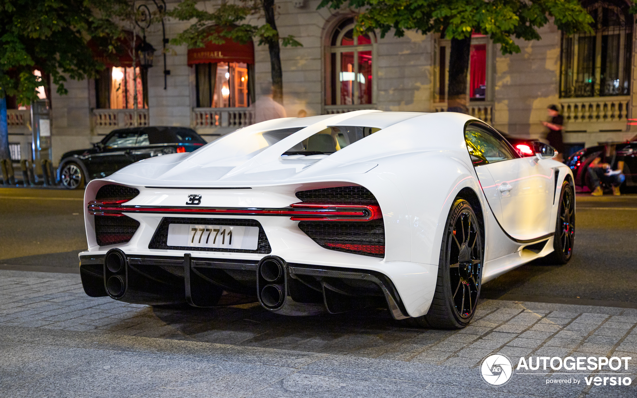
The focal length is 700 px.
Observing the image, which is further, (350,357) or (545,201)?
(545,201)

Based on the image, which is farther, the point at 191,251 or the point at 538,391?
the point at 191,251

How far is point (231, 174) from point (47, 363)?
133cm

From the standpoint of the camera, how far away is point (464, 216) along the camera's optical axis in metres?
4.05

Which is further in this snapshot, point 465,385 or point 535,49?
point 535,49

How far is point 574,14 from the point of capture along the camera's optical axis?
1499cm

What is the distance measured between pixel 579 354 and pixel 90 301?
3405mm

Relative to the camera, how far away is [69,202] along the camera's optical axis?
13.8m

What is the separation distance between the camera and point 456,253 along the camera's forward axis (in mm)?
3986

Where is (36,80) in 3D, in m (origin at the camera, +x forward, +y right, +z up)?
(21.81, -8.84, 3.72)

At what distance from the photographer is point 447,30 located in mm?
14656

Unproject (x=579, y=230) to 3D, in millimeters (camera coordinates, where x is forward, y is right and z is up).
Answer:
(8625, 3232, -395)

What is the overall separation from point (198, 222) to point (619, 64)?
19.2m

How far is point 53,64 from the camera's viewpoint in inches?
871

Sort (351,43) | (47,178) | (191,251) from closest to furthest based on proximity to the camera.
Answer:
(191,251) → (47,178) → (351,43)

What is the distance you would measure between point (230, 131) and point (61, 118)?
7.15 meters

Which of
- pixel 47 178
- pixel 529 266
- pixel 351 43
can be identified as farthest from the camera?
pixel 351 43

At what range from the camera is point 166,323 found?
4.44 meters

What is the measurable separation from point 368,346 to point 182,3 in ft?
60.4

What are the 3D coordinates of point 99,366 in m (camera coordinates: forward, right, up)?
(3.27, -1.03, -0.79)

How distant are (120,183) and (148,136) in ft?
44.7

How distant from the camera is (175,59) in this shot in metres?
25.3

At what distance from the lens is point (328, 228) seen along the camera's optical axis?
3.58 meters
